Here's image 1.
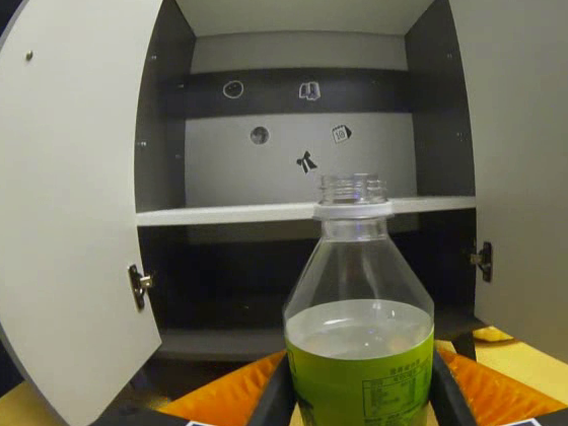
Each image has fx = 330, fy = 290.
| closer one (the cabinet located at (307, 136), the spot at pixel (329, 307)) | spot at pixel (329, 307) |
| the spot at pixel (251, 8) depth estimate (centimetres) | 53.9 |
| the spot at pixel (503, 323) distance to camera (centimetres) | 32.6 |
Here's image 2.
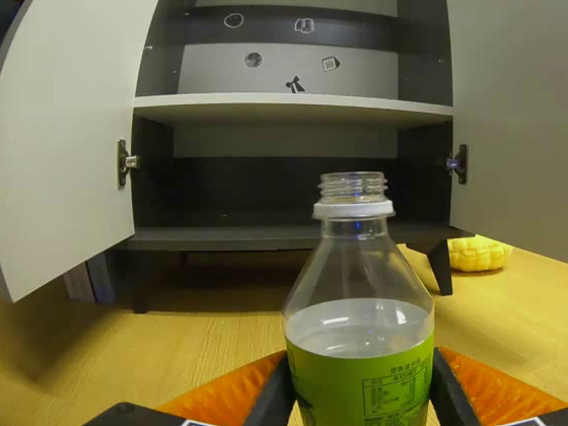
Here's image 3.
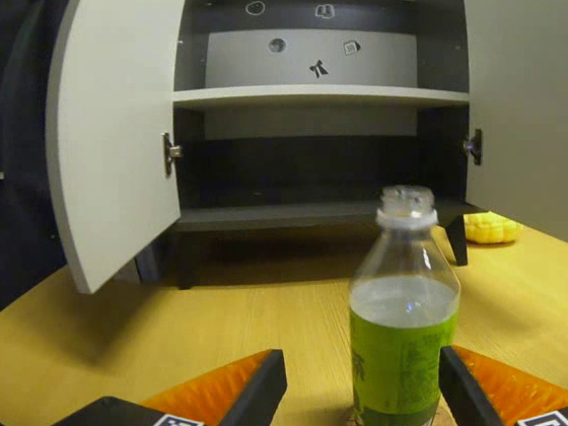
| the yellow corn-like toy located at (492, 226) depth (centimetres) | 55.8 |
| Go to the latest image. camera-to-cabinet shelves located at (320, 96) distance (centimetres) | 45.4 |
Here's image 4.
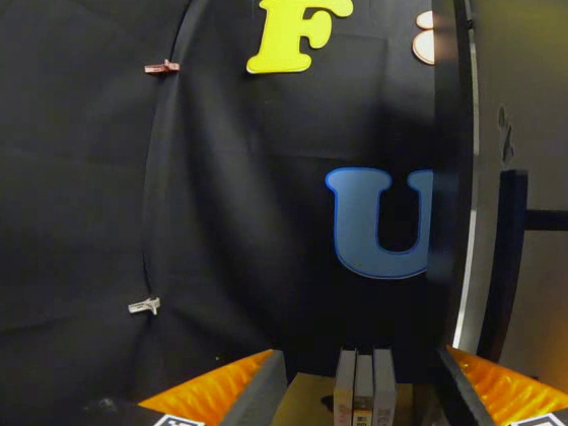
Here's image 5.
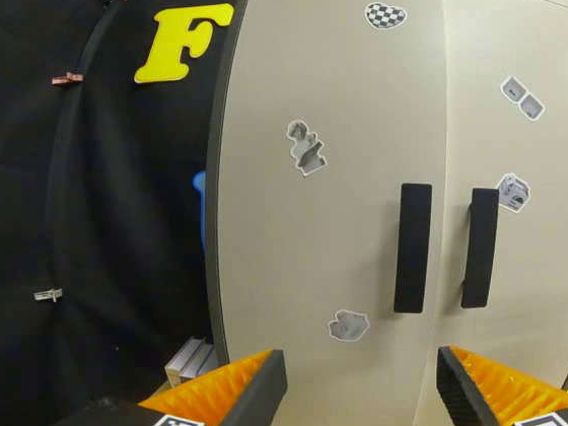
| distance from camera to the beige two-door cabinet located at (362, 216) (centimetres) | 33.2 |
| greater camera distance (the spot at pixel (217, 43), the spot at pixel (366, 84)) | spot at pixel (217, 43) |
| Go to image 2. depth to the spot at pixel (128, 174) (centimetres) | 39.4 |
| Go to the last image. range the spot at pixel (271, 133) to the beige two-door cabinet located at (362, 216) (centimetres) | 14.4 |
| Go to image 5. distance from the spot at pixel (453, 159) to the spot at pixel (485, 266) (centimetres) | 13.5 |
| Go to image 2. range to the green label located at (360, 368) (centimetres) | 9.5 |
